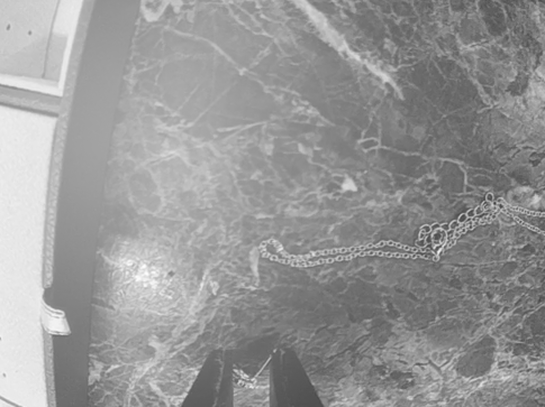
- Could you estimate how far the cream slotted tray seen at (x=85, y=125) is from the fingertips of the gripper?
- 7.3 cm
